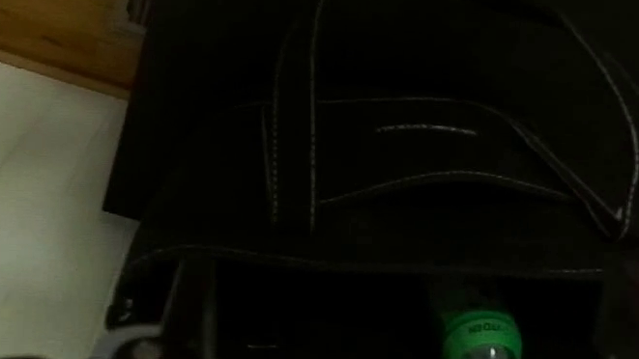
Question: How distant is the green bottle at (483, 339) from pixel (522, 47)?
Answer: Roughly 31.5 cm.

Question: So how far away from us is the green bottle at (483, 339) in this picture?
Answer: Roughly 56.6 cm.

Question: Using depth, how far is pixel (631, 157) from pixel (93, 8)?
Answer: Roughly 90.3 cm.

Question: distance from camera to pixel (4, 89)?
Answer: Roughly 105.4 cm.

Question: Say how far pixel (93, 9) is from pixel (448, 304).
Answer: Roughly 81.8 cm.

